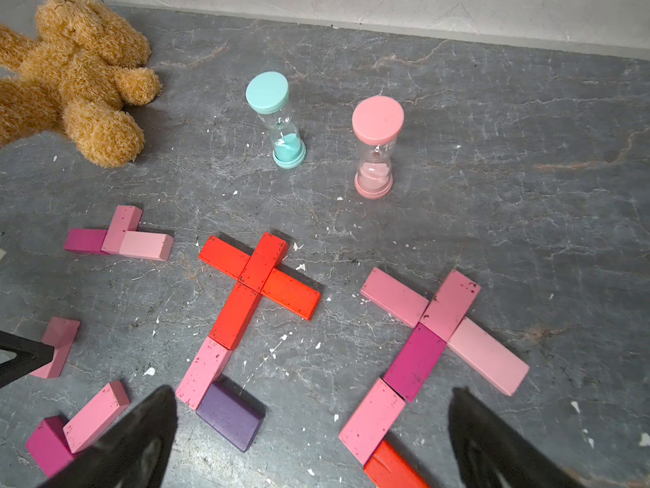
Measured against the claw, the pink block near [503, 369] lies right.
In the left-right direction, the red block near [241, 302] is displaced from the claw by 81 mm to the left.
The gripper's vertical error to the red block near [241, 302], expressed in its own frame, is 96 mm down.
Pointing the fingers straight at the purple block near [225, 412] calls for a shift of 87 mm to the left and 163 mm down.
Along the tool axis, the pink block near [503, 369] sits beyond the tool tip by 104 mm.
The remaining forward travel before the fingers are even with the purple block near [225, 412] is 104 mm.
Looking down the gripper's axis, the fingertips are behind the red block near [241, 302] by 172 mm.
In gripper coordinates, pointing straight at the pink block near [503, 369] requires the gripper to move down.
